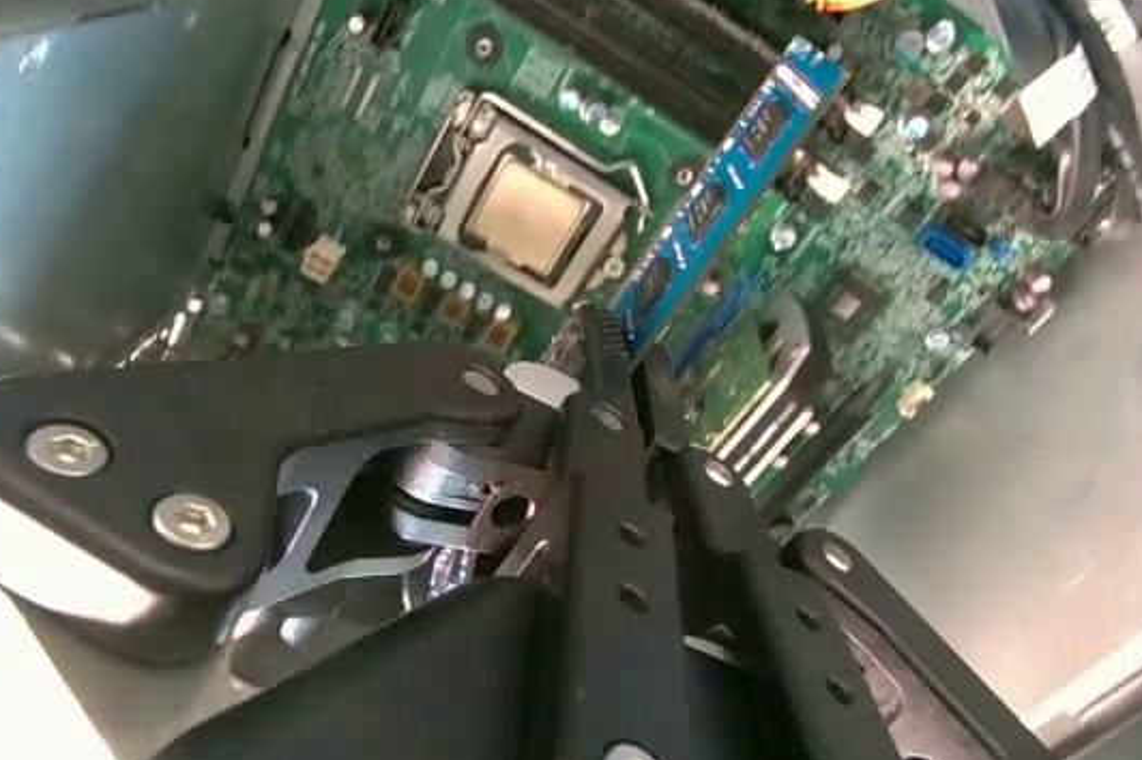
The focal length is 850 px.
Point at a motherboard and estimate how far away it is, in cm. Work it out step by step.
Location: (516, 91)
Edges: (286, 95), (1050, 310)
Size in pixels = √((1050 − 286)² + (310 − 95)²) = 794 px
Actual size ≈ 25.8 cm
Distance from the camera = focal length × actual size / size in pixels = 850 × 25.8 / 794 = 27.6 cm
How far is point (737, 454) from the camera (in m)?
0.245
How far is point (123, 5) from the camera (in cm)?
17.6
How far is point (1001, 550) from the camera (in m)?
0.246
